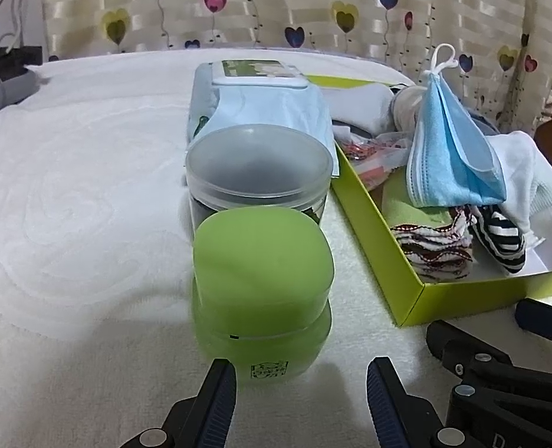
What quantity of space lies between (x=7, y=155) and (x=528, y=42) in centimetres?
111.9

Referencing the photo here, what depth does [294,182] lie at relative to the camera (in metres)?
0.16

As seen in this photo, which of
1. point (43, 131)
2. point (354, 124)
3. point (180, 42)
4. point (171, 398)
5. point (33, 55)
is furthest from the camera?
point (180, 42)

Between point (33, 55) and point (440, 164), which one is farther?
point (33, 55)

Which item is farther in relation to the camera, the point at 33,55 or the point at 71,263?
the point at 33,55

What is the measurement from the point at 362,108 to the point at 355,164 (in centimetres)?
6.4

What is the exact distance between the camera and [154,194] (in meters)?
0.24

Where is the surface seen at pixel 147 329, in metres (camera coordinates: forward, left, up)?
(0.160, 0.062, -0.049)

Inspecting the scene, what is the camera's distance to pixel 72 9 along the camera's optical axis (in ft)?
1.66

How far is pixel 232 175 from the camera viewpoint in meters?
0.16

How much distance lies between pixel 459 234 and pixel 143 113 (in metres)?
0.31

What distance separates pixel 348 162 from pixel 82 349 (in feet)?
0.60

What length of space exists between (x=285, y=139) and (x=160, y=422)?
0.15 meters

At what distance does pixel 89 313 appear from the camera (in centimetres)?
16.4

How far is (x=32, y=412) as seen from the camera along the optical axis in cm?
11.9

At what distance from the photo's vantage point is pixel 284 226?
0.432 feet

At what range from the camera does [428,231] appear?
17.7cm

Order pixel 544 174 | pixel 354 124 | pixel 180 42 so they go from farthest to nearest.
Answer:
pixel 180 42 > pixel 354 124 > pixel 544 174

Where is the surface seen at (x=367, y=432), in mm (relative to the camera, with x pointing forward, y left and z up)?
(129, -37, -86)

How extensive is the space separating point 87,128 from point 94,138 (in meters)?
0.03

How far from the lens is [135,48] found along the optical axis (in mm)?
627

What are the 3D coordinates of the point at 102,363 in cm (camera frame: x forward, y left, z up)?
(14.4, 8.0, -6.1)

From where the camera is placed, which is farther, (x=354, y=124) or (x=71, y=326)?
(x=354, y=124)
